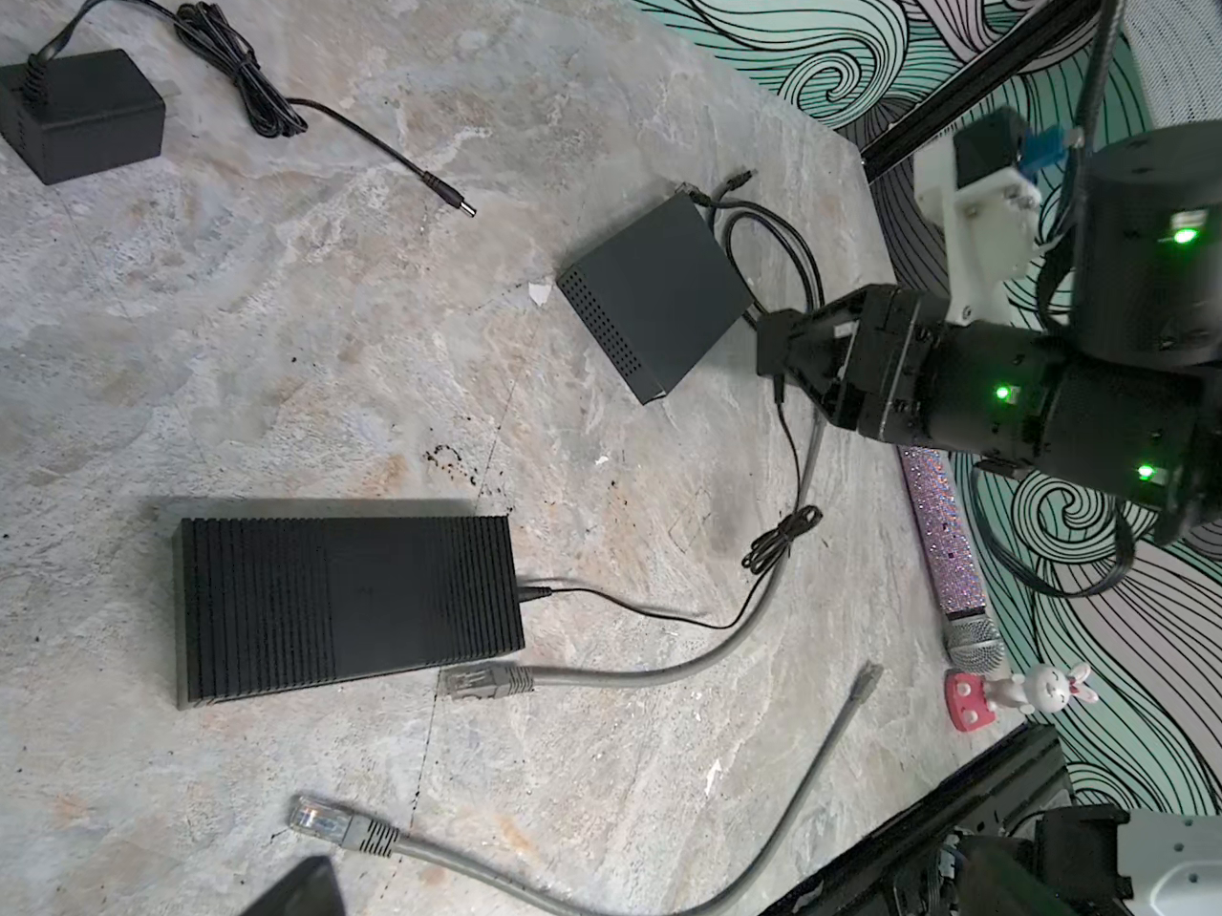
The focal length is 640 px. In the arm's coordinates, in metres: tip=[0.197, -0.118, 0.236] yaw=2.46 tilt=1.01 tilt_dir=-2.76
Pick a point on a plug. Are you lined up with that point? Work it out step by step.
Plug: pixel (82, 111)
Spot straight below the gripper: (296, 821)
Error right in the image ~ -0.126 m
Error up in the image ~ 0.247 m
Image right, in the arm's axes = (cos(yaw), sin(yaw)) = (cos(2.46), sin(2.46)) = (-0.777, 0.630)
Image up, in the arm's axes = (-sin(yaw), cos(yaw)) = (-0.630, -0.777)
Move = error right * image right + error up * image up = -0.126 * (-0.777, 0.630) + 0.247 * (-0.630, -0.777) = (-0.058, -0.271) m
New position = tip + move = (0.197, -0.118) + (-0.058, -0.271) = (0.139, -0.389) m
Length of the move = sqrt((-0.058)**2 + (-0.271)**2) = 0.277 m
Lined up (within 0.02 m)? 0.277 >= 0.02, so no
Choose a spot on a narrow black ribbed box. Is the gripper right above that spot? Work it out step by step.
Narrow black ribbed box: pixel (311, 601)
Spot straight below the gripper: (296, 821)
Error right in the image ~ -0.012 m (measured parallel to the ground, though from here the point appears right of the landing spot)
Error up in the image ~ 0.080 m
Image right, in the arm's axes = (cos(yaw), sin(yaw)) = (cos(2.46), sin(2.46)) = (-0.777, 0.630)
Image up, in the arm's axes = (-sin(yaw), cos(yaw)) = (-0.630, -0.777)
Move = error right * image right + error up * image up = -0.012 * (-0.777, 0.630) + 0.080 * (-0.630, -0.777) = (-0.041, -0.070) m
New position = tip + move = (0.197, -0.118) + (-0.041, -0.070) = (0.156, -0.188) m
Length of the move = sqrt((-0.041)**2 + (-0.070)**2) = 0.081 m
Lined up (within 0.02 m)? 0.081 >= 0.02, so no
